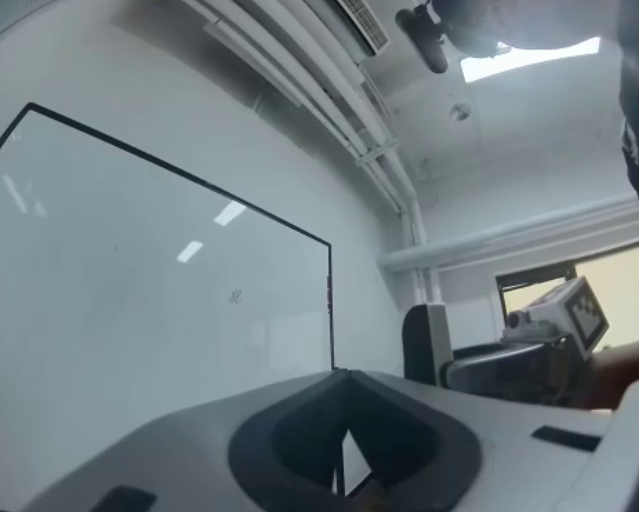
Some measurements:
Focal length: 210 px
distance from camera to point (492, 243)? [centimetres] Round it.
154
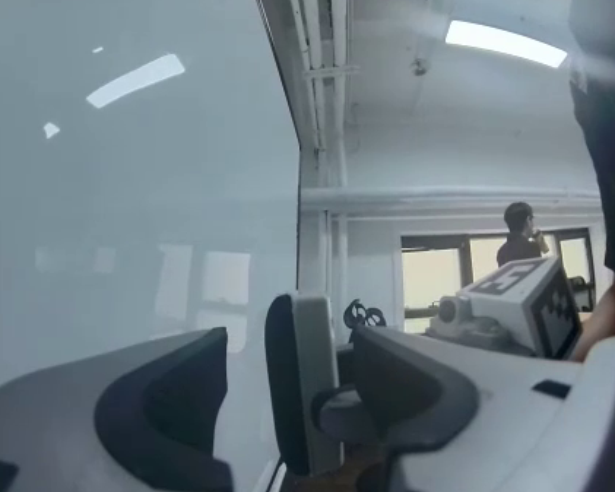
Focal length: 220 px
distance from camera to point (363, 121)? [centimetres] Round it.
247
